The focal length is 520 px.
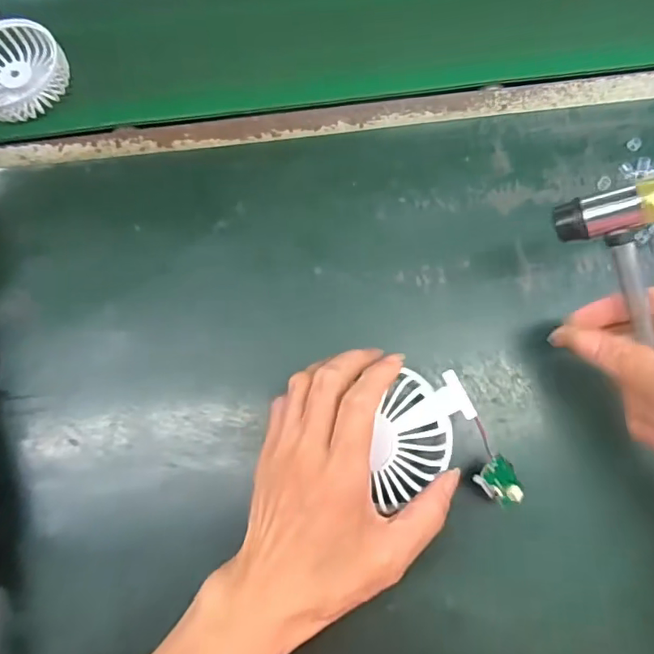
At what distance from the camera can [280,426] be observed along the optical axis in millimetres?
314

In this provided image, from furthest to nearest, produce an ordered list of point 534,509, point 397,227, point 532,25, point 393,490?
point 532,25, point 397,227, point 534,509, point 393,490

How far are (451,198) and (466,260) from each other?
0.169ft

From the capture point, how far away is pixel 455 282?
0.38 meters

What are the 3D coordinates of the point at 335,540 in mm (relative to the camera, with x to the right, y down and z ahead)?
(6, 104, 282)

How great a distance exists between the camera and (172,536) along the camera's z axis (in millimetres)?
370

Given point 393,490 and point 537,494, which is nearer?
point 393,490

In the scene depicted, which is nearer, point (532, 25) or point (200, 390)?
point (200, 390)

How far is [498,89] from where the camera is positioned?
0.41m

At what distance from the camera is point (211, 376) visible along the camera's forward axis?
384mm

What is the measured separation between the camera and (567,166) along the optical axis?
38.7 centimetres

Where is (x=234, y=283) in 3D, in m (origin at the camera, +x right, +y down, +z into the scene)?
(-0.067, -0.036, 0.390)

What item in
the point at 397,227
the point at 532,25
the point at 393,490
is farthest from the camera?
the point at 532,25

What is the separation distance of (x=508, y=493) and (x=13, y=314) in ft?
1.20

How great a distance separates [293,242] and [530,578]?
27.3cm

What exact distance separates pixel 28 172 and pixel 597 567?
0.51 metres

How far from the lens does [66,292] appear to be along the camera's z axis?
39.9cm

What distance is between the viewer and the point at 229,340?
38.6 cm

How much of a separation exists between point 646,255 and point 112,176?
42.4 cm

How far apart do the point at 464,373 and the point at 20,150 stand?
40.0 centimetres

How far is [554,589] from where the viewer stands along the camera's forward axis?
1.132 ft

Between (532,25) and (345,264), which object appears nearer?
(345,264)

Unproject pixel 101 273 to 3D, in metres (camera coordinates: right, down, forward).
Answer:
(-0.168, -0.044, 0.399)
